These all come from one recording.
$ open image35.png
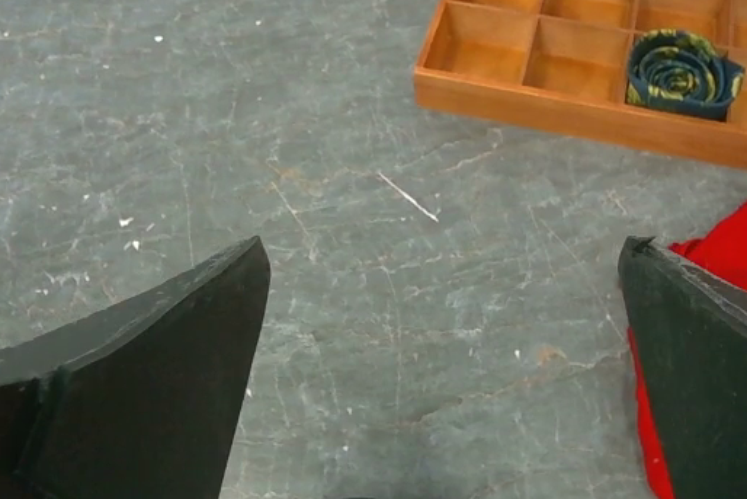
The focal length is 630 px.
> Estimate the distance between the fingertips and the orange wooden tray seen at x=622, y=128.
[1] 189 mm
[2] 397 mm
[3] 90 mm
2
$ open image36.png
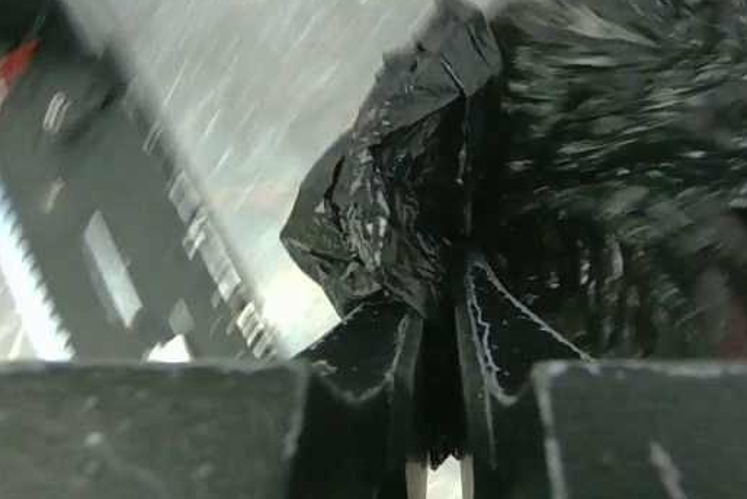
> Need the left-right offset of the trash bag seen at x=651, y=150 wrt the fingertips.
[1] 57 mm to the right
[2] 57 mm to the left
1
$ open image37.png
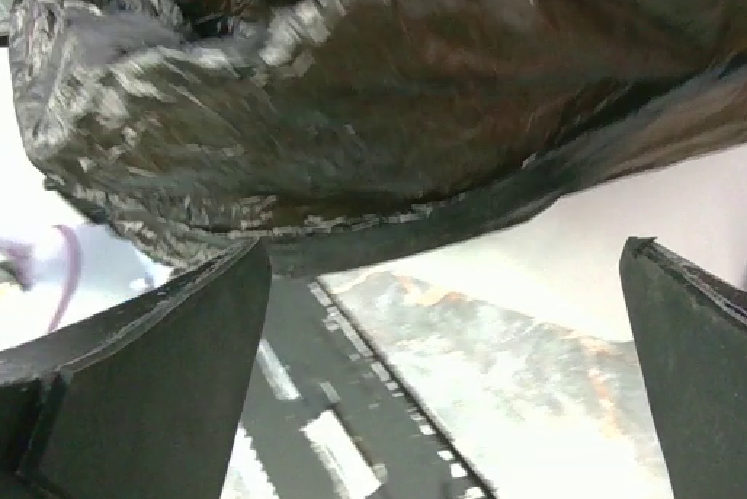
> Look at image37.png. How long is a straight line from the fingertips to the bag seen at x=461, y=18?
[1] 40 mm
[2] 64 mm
2
